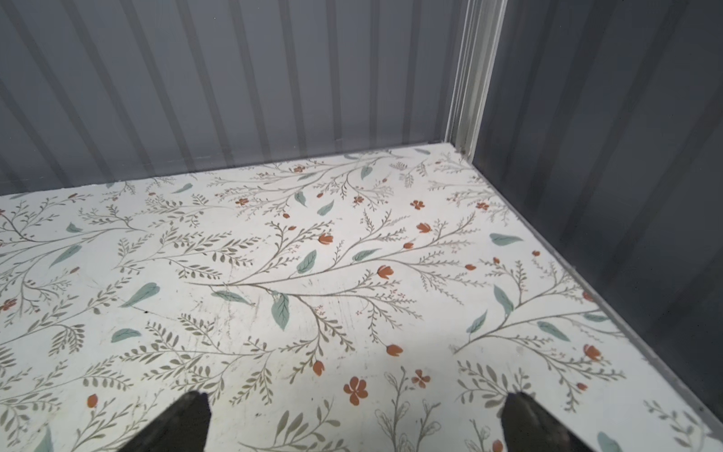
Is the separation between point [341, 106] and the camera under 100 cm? Yes
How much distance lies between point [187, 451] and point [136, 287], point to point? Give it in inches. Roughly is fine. 10 in
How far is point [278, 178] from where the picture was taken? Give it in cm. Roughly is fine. 41 cm
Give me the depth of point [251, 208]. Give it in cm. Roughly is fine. 36 cm
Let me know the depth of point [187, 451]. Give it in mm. 79 mm
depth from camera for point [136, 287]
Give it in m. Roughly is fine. 0.27 m
